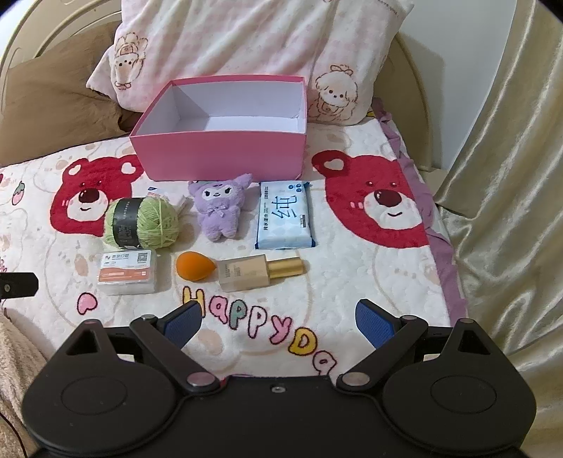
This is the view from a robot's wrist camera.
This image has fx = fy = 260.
Judging from the image, how far is the empty pink box at (225, 155) from the point at (69, 189)?
Answer: Around 15.1 inches.
In terms of distance from the camera, does the bottle at (259, 273) exceed the empty pink box at (225, 155)?
Answer: No.
What's nearer the camera in this picture, the point at (135, 295) or the point at (290, 400)?
Answer: The point at (290, 400).
